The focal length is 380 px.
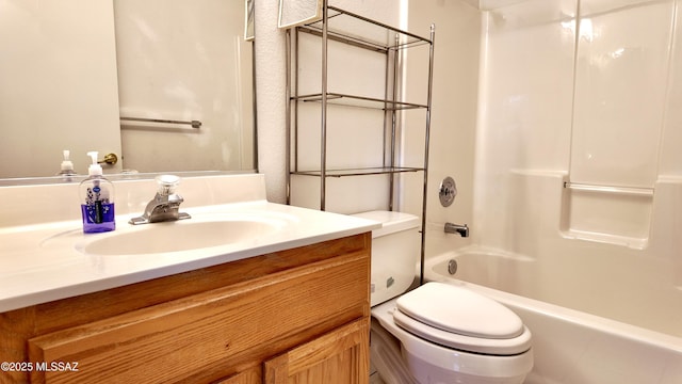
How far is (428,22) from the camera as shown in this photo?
5.90 feet

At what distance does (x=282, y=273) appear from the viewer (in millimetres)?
763

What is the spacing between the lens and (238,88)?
51.2 inches

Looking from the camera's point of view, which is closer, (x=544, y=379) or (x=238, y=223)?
(x=238, y=223)

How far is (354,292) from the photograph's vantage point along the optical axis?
0.92 m

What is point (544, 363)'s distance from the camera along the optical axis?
1.30 m

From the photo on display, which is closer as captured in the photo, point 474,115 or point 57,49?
point 57,49

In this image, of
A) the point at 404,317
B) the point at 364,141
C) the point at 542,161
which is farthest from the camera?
the point at 542,161

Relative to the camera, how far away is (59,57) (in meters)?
0.94

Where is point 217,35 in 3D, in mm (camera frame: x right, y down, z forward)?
(-401, -509, 1237)

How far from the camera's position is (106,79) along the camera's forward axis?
1011 mm

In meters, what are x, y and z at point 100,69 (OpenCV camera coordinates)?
(-0.63, -0.32, 1.00)

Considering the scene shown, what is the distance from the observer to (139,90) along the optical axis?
107cm

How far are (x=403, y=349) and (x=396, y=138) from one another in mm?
915

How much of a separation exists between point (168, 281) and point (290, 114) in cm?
87

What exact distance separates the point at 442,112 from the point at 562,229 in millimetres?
852

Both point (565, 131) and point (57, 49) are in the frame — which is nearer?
point (57, 49)

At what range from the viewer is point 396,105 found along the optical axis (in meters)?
1.73

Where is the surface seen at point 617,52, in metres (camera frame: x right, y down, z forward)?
(1.29, -0.65, 1.77)

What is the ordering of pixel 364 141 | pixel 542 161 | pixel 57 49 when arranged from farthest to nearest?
pixel 542 161
pixel 364 141
pixel 57 49

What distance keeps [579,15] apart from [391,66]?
3.27 ft

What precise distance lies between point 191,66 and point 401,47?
941mm

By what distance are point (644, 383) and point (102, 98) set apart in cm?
172
